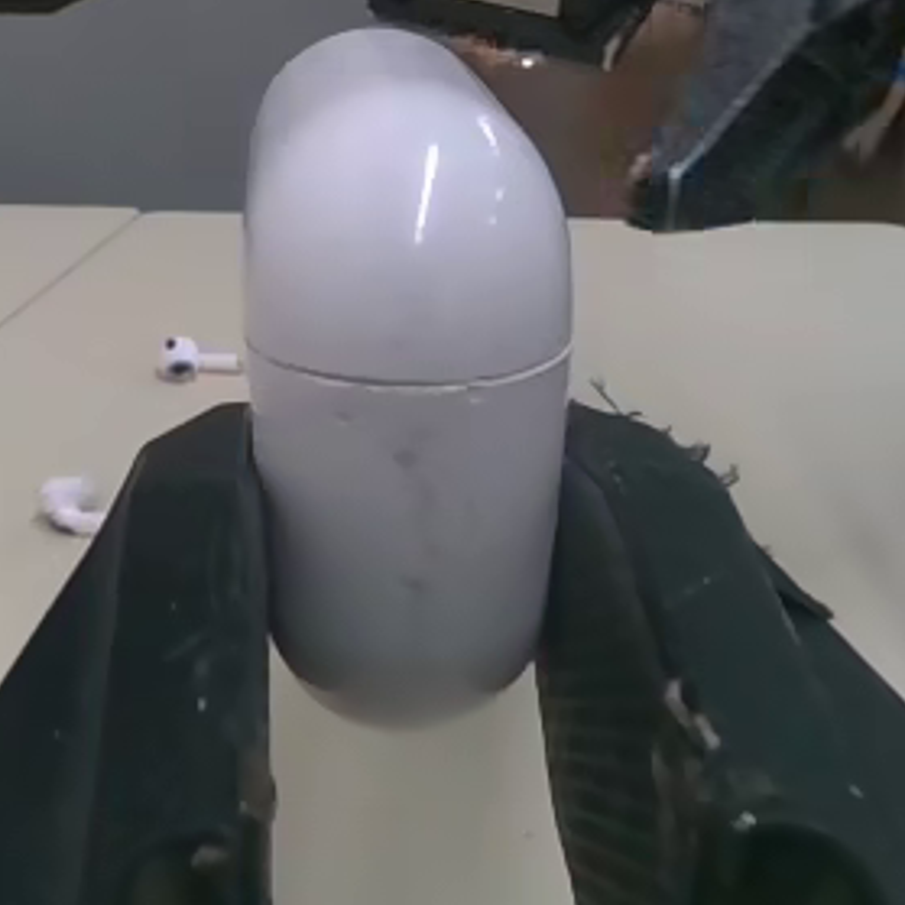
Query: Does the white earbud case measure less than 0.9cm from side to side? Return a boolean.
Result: False
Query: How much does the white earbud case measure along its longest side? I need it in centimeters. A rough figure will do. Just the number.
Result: 5
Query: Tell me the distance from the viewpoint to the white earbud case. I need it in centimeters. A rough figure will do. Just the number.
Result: 7
